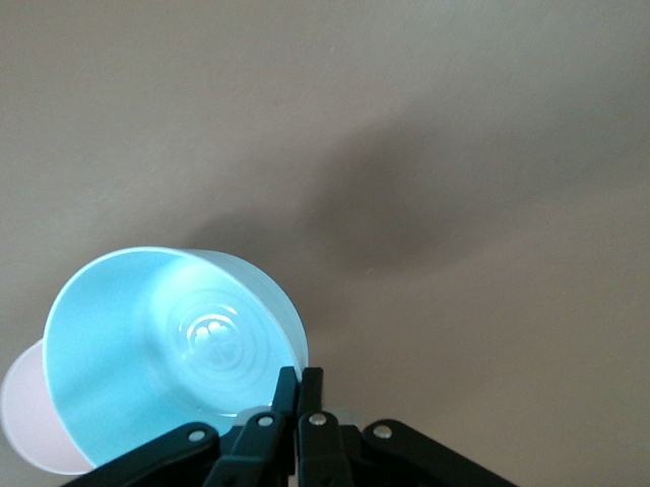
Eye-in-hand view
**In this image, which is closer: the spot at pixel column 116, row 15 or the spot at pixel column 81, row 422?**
spot at pixel column 81, row 422

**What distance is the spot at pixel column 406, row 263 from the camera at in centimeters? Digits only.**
30.9

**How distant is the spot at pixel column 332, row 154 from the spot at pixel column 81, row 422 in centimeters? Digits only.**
21.5

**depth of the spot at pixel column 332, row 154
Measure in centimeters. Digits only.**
28.6

